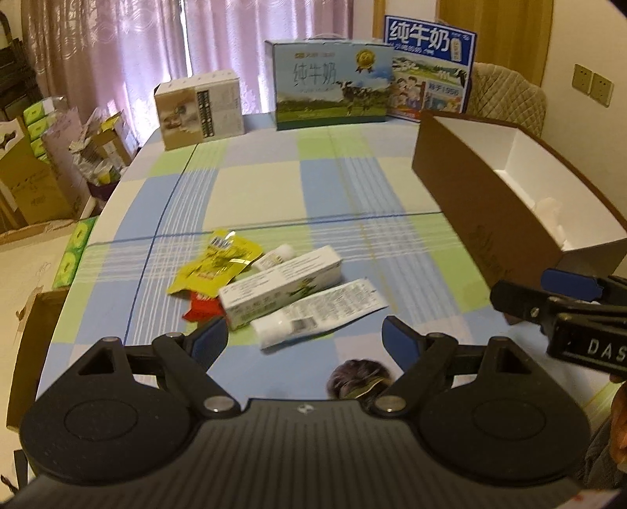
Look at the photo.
How far is the long white carton at [280, 287] from where the picture was taken in centimeters? Don't use digits.
Answer: Twenty-seven centimetres
Farther one, the spot at pixel [409, 226] or the red packet at [202, 307]?
Answer: The spot at pixel [409, 226]
Give an estimate of the distance between the little white tube at [274, 257] and the yellow sachet at [214, 266]. (Unit: centimeters) Don't use digits.
Answer: Seven centimetres
As seen in the photo, which lies farther from the camera: the beige box at [198, 108] or the little white tube at [274, 257]?
Answer: The beige box
the brown box at [470, 204] further from lens than the flat white tube at [319, 312]
Answer yes or no.
Answer: Yes
